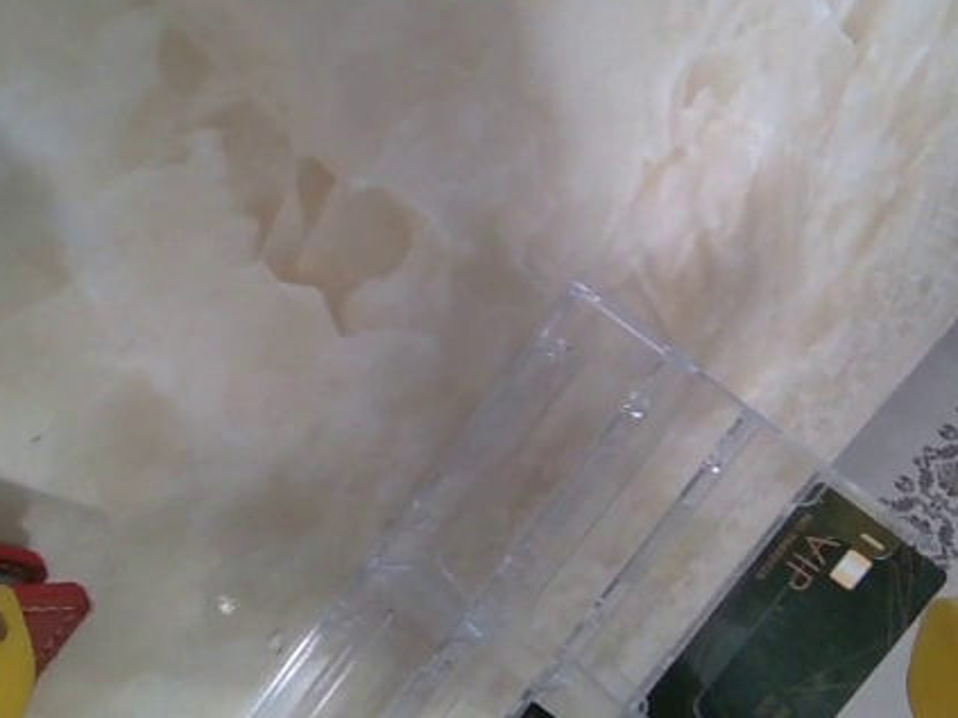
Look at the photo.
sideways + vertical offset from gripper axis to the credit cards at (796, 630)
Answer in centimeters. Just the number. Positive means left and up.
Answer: (-10.2, -13.9)
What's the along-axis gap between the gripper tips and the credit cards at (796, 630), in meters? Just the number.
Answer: 0.135
